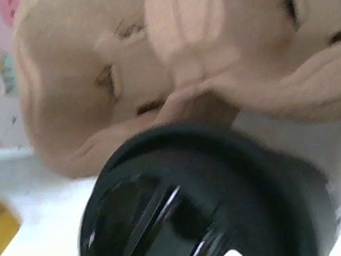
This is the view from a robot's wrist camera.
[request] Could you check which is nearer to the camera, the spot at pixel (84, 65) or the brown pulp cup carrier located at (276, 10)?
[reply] brown pulp cup carrier located at (276, 10)
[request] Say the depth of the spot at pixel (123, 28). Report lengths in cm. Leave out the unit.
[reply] 23.4
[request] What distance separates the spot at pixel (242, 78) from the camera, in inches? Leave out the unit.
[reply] 6.1
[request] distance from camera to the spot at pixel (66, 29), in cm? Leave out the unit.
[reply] 23.5
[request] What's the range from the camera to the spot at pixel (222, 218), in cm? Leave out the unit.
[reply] 11.5
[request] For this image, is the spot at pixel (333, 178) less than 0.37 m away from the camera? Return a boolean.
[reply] true
